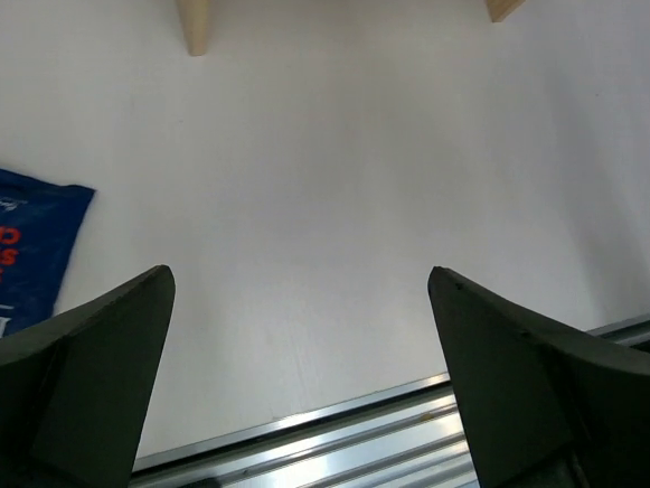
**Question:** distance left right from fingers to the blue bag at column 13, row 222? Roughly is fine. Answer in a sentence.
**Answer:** Measured sideways from the fingers, the position of the blue bag is 24 centimeters to the left.

